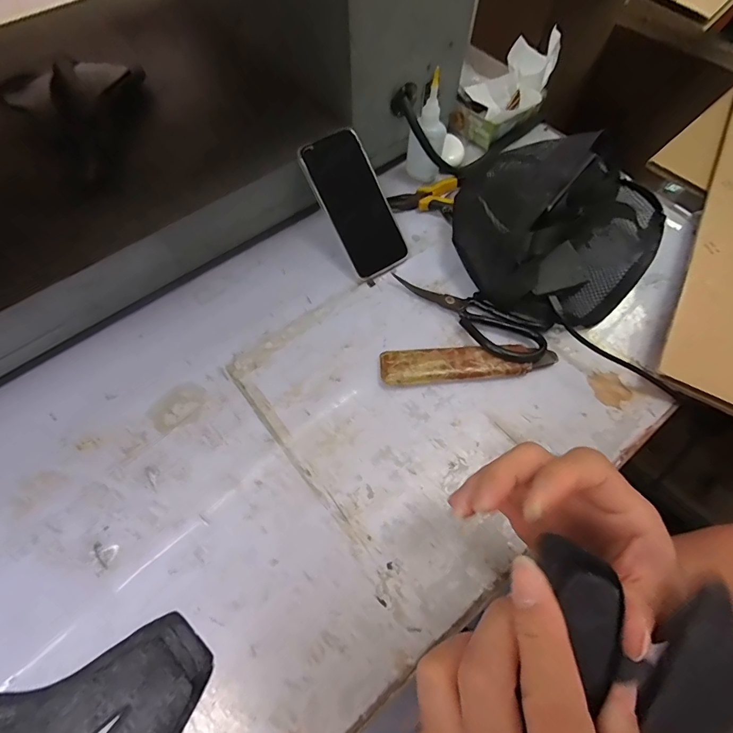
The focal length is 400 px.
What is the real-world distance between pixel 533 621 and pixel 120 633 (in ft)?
1.137

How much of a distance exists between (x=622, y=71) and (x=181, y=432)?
1438 mm

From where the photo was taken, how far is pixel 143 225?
430 millimetres

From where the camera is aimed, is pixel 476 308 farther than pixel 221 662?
Yes

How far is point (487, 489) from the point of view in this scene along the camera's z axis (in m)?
0.221

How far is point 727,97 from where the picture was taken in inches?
23.87

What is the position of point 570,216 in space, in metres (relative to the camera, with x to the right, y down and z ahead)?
(0.222, -0.163, 0.434)

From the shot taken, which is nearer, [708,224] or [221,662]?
[221,662]

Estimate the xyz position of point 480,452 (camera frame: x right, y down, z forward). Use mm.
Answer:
(114, 86, 398)

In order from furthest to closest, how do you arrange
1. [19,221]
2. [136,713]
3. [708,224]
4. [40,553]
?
[708,224] > [19,221] > [40,553] > [136,713]

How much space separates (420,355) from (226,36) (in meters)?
0.531

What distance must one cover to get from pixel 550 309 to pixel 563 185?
6.23 inches

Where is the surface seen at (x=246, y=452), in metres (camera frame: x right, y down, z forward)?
(-0.120, 0.087, 0.401)

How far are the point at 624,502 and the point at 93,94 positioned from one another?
0.681 meters

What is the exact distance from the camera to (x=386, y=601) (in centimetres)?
34.5

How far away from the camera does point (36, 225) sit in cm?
40.2

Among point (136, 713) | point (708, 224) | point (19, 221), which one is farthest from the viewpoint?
point (708, 224)

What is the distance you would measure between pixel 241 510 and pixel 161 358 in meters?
0.195

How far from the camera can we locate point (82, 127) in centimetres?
46.6

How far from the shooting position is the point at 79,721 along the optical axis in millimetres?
306

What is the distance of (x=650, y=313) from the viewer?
464mm

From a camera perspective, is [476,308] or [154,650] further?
[476,308]

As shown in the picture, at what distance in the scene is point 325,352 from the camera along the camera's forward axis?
45.0 centimetres
